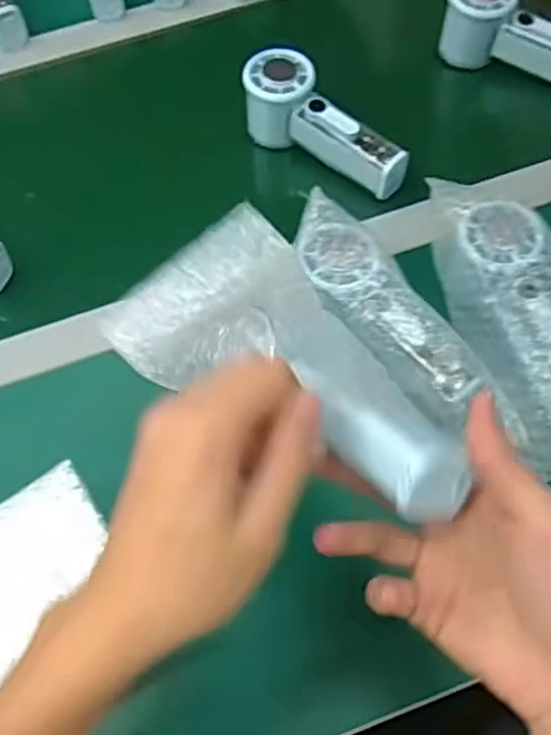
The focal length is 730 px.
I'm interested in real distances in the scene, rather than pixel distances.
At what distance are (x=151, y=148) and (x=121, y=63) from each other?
0.086 m

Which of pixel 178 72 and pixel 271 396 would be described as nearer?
pixel 271 396

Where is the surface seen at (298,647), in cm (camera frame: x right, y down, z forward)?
(1.4, 17.4, 44.7)

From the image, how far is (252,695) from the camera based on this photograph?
43.1 centimetres

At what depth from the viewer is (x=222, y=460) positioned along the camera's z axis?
0.277 metres

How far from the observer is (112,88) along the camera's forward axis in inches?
28.96

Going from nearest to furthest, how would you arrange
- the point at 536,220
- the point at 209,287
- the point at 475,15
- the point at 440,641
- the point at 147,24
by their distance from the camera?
1. the point at 440,641
2. the point at 209,287
3. the point at 536,220
4. the point at 475,15
5. the point at 147,24

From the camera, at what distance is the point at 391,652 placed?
446 millimetres

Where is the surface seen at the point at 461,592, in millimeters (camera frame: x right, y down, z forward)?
(85, 103, 333)

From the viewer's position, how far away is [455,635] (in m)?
0.331

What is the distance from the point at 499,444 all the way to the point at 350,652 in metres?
0.209

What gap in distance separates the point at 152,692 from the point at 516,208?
0.388 m

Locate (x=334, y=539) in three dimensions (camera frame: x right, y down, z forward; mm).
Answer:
(25, 74, 313)

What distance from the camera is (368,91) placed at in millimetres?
1030

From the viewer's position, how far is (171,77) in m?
0.758

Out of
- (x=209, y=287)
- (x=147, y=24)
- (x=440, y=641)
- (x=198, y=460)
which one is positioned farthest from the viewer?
(x=147, y=24)

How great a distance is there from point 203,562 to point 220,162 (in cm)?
62.0

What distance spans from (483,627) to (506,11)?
52.7cm

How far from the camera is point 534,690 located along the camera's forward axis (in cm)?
30.3

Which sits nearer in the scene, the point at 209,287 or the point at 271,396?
the point at 271,396

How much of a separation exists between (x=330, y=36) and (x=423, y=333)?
68.4 cm

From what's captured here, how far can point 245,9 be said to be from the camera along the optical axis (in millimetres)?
772

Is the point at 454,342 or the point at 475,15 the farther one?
the point at 475,15
